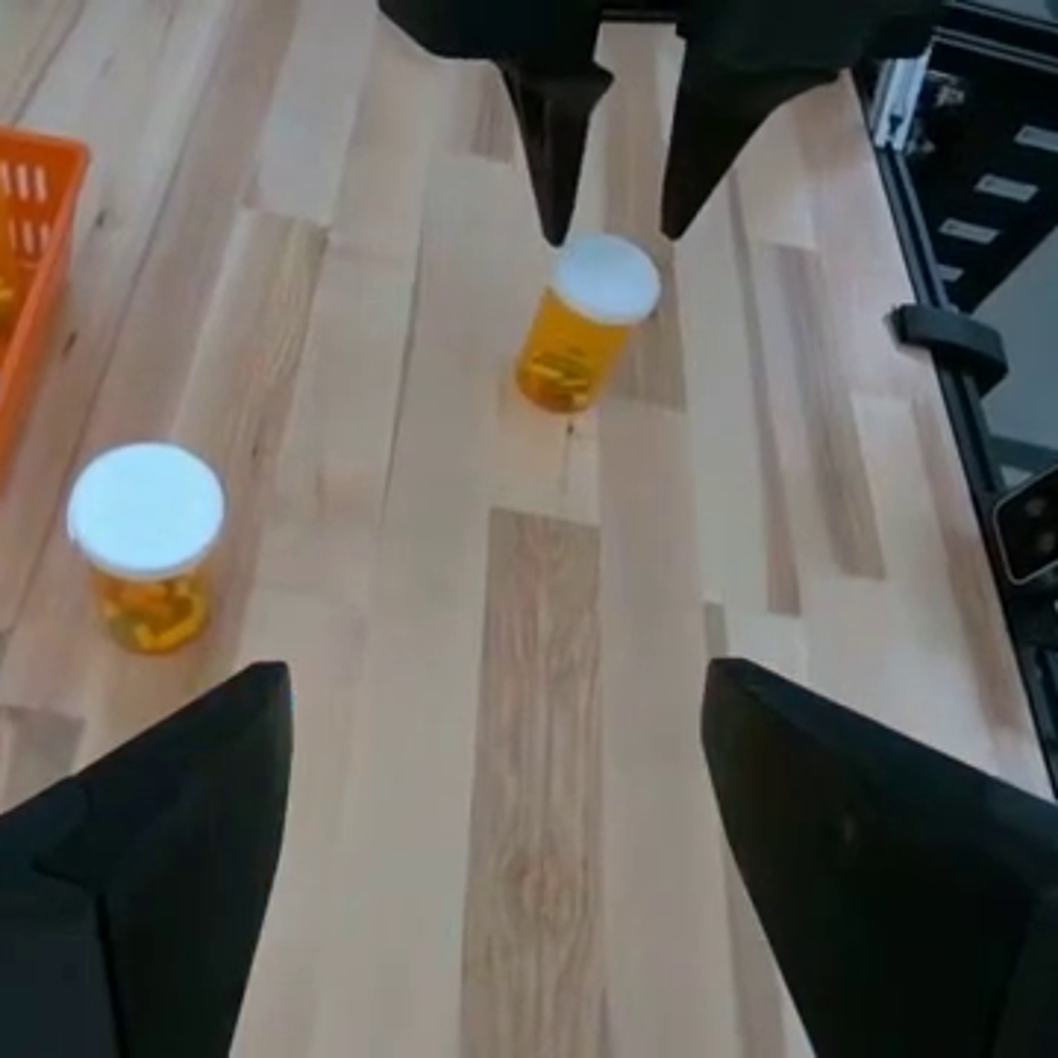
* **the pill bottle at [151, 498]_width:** 3.7 cm.
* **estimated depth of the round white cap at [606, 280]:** 37.7 cm.
